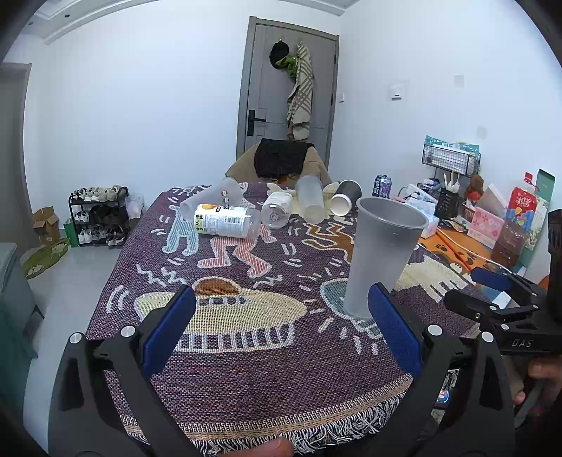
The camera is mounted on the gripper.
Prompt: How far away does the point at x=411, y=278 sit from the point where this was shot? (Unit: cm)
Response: approx. 34.4 cm

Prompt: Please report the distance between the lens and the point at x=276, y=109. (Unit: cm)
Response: approx. 171.7 cm

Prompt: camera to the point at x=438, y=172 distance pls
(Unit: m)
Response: approx. 0.891 m

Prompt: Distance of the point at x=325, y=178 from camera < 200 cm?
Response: yes

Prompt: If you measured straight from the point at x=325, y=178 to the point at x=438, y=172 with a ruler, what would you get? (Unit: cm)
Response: approx. 63.0 cm

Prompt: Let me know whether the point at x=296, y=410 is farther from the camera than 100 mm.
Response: yes

